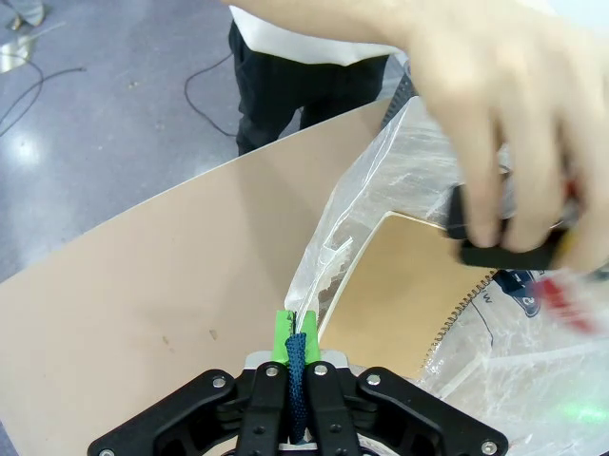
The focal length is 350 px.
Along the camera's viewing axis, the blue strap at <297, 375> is 116 mm out.
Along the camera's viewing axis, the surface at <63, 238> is 1220 mm out.
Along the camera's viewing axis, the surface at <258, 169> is 451 mm out.
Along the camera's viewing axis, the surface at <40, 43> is 1445 mm out.
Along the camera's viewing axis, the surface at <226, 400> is 94 mm out.
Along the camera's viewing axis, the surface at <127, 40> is 1508 mm out.
